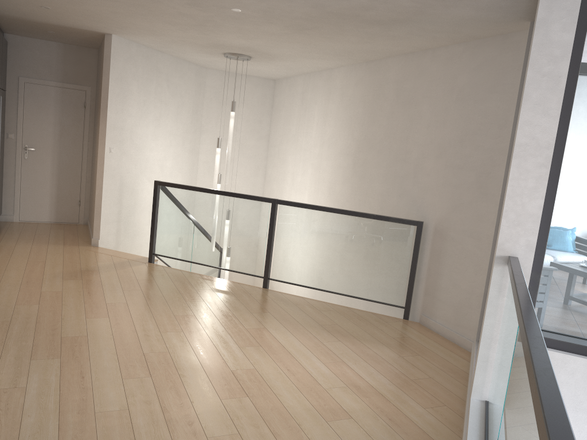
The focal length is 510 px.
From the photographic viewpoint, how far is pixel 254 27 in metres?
5.05

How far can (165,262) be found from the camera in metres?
6.46

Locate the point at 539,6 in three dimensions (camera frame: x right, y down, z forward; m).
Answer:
(1.33, -1.16, 2.76)

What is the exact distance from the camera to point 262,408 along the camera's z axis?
10.1 ft

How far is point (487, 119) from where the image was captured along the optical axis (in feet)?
14.3

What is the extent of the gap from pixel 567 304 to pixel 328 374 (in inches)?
64.1

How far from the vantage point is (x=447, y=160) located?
15.7 ft

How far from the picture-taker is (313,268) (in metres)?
5.43

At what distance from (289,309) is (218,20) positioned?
2.89 metres

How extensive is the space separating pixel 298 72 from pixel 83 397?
588 cm

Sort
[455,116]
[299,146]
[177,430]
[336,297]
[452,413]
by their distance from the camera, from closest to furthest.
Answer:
[177,430]
[452,413]
[455,116]
[336,297]
[299,146]

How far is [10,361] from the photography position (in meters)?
3.29

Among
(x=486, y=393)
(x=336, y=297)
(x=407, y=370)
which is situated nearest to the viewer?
(x=486, y=393)

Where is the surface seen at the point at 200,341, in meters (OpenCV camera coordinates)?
(-0.72, 0.95, 3.97)

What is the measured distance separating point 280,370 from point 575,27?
2789 mm

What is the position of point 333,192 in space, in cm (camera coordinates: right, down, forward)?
(53, -37, 680)

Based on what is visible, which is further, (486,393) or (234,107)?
(234,107)

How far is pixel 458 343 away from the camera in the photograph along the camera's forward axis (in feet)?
14.9

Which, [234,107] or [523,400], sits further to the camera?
[234,107]

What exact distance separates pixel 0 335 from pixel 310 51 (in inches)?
168

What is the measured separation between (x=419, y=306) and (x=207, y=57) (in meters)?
4.57

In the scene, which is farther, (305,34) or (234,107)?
(234,107)

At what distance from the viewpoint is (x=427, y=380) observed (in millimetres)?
3740
